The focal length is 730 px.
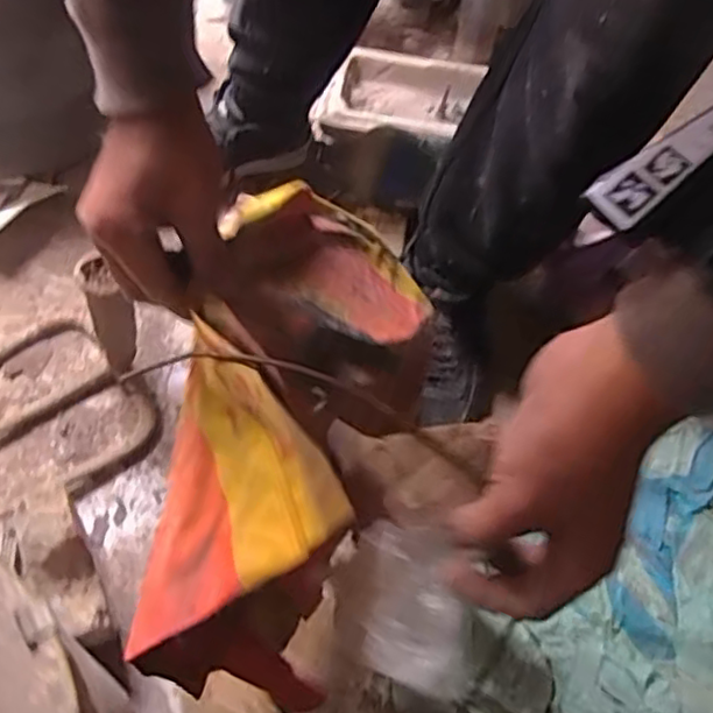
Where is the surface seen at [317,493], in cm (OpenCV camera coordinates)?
(-2.2, 6.9, 38.2)

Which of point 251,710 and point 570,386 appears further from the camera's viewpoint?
point 251,710

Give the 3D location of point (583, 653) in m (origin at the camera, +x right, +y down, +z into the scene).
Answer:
(0.178, 0.235, 0.626)

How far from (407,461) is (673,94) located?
0.329m

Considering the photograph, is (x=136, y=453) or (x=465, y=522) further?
(x=136, y=453)

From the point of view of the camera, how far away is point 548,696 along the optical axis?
637mm

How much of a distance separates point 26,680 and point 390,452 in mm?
194

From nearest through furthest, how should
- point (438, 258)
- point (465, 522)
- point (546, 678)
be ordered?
1. point (465, 522)
2. point (546, 678)
3. point (438, 258)

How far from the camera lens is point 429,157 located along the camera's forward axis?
0.906m

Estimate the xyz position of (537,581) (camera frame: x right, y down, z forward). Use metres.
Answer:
(0.082, 0.103, 0.357)

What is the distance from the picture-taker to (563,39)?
0.486 meters

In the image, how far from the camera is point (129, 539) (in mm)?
729

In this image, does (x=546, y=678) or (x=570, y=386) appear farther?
(x=546, y=678)

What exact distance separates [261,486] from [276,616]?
7.27 inches

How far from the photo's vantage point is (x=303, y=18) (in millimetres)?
749

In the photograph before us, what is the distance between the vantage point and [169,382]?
79.9 cm

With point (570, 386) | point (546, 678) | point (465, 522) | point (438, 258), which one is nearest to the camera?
point (570, 386)

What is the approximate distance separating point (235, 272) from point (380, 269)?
187 mm

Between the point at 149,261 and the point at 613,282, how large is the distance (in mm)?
534

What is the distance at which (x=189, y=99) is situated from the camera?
375mm

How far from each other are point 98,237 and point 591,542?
28.8 centimetres

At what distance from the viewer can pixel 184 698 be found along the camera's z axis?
26.17 inches

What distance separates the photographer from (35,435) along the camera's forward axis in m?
0.763
